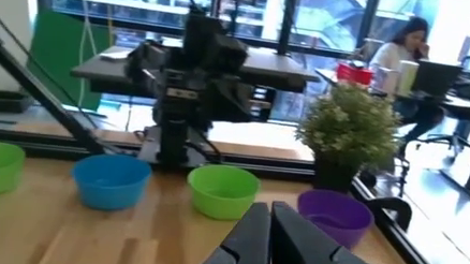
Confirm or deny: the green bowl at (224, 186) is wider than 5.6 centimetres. Yes.
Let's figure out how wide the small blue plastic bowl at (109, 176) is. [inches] 4.1 inches.
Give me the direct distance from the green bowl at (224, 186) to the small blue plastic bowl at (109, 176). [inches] 7.8 inches.
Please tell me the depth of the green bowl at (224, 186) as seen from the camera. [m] 0.618 metres.
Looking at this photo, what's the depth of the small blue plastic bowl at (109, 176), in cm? 59.6 centimetres.
